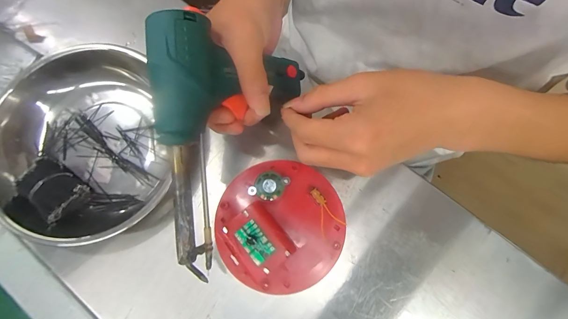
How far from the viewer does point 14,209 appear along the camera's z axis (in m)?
0.27

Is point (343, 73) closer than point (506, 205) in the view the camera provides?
Yes

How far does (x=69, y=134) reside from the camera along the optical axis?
0.30 meters

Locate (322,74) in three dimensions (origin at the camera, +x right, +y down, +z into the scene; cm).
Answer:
(4.8, -10.8, 36.2)

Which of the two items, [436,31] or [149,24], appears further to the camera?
[436,31]

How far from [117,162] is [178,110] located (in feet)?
0.48

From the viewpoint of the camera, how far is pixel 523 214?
1161 millimetres

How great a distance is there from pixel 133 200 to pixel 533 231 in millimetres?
1399

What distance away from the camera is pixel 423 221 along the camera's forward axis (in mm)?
1266

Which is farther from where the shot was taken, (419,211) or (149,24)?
(419,211)

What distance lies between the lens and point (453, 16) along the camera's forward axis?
0.760 ft

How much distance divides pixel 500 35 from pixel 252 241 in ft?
0.86

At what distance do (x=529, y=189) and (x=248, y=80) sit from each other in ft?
4.83

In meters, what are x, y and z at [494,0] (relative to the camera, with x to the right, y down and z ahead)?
(0.145, -0.109, 0.196)

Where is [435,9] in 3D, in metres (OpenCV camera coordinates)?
(0.125, -0.124, 0.236)

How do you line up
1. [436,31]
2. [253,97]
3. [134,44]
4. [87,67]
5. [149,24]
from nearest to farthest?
[149,24], [253,97], [436,31], [87,67], [134,44]

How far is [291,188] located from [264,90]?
0.10m

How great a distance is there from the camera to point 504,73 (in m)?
0.30

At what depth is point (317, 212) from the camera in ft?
0.92

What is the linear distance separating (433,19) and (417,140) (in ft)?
0.41

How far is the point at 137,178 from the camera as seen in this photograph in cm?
29.1

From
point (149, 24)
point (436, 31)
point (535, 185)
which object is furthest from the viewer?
point (535, 185)

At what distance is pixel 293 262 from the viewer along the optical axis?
27.1 centimetres
